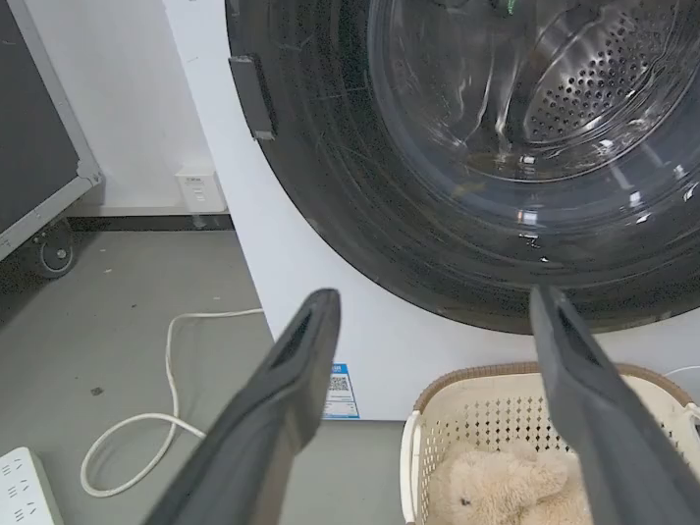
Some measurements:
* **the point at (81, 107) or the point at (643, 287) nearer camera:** the point at (643, 287)
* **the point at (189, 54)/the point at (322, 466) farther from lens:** the point at (322, 466)
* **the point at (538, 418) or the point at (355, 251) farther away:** the point at (538, 418)
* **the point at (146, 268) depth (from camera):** 115.4 centimetres
